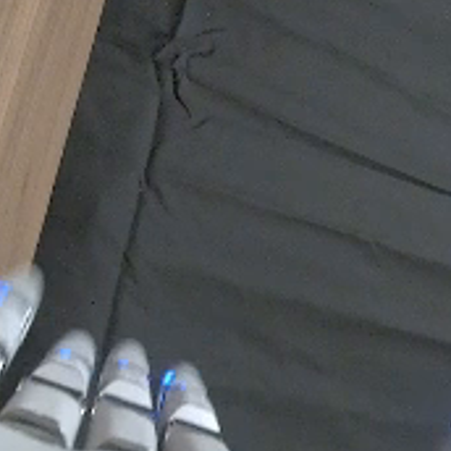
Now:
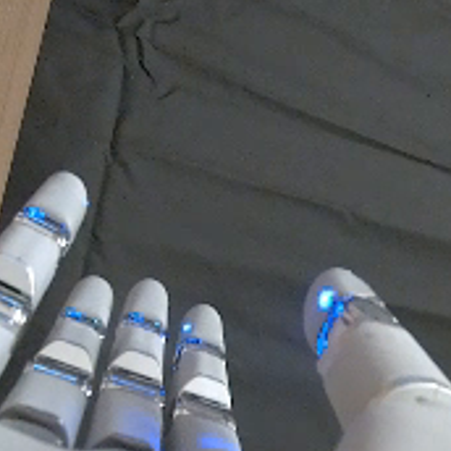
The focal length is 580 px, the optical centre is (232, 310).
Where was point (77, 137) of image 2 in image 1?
[113, 165]
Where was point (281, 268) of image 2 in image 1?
[307, 296]
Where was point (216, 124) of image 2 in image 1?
[247, 154]
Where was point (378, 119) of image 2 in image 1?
[405, 151]
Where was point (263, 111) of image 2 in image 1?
[293, 142]
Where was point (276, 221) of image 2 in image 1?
[303, 249]
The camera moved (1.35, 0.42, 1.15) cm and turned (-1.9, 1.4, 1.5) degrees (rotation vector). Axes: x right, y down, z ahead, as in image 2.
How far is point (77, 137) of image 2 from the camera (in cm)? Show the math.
Same point in image 1: (113, 165)
Lens distortion: small, but non-square pixels can throw off triangulation
Estimated depth ≈ 57.8 cm
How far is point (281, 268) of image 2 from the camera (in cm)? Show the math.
Same point in image 1: (307, 296)
Lens distortion: small
With the camera's turn undone = (307, 296) rotated by (1.9, -1.4, -1.5) degrees = (292, 275)
Shift in x = 292 − 281 = 11 px
Pixels from centre = 292 − 232 = 60 px
Depth = (focal length × move right − pixels from centre × move ahead) / shift = (580 × 1.35 − 60 × 1.15) / 11 = (783 − 69) / 11 = 714 / 11 = 64.9 cm
